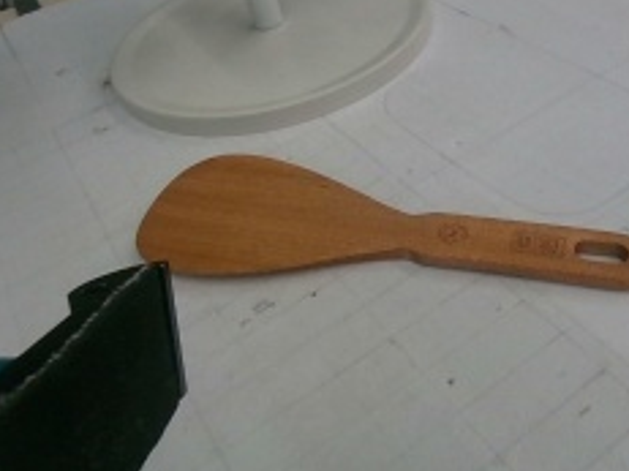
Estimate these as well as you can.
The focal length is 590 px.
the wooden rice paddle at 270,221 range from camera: 10.5 inches
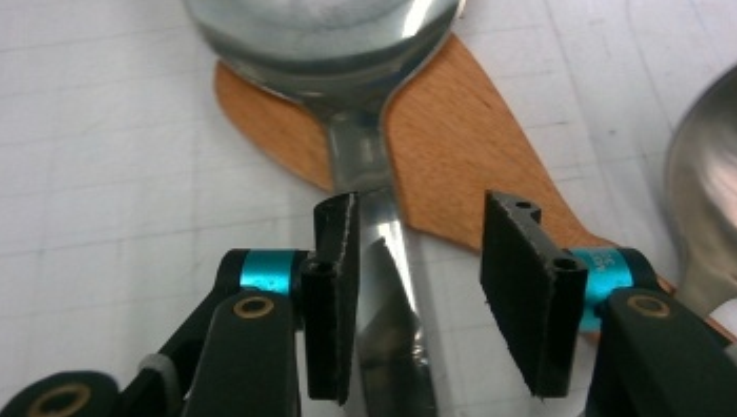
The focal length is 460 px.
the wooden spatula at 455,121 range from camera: 5.5 inches
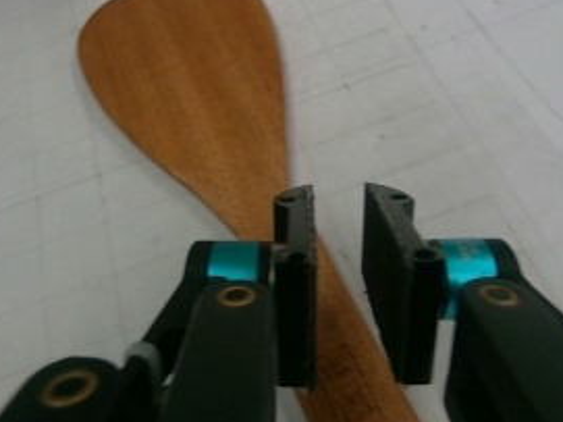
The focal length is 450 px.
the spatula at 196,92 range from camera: 6.6 inches
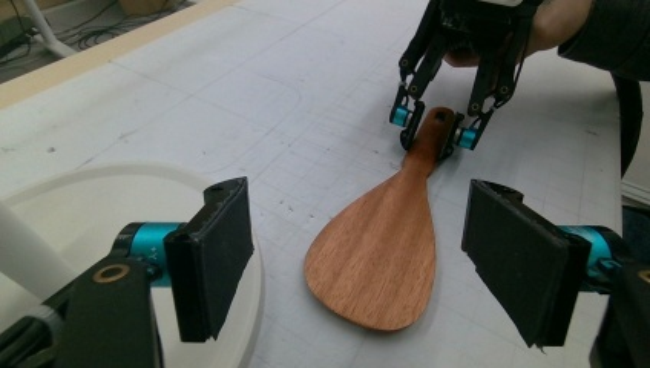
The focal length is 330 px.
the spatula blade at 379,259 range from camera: 8.0 inches
